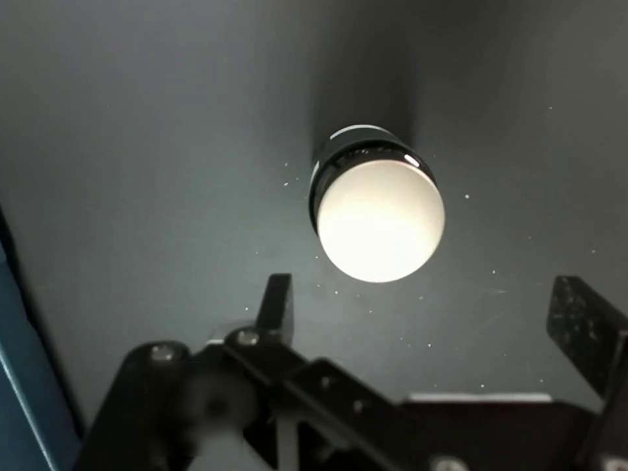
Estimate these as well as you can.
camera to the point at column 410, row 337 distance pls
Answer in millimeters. 350mm.
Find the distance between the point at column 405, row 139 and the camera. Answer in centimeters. 30.4cm.
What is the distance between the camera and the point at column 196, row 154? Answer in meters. 0.310m.
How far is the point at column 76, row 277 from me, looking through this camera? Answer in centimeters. 33.9cm.
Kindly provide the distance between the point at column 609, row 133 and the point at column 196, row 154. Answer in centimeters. 26.5cm.
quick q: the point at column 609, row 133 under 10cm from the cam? No.
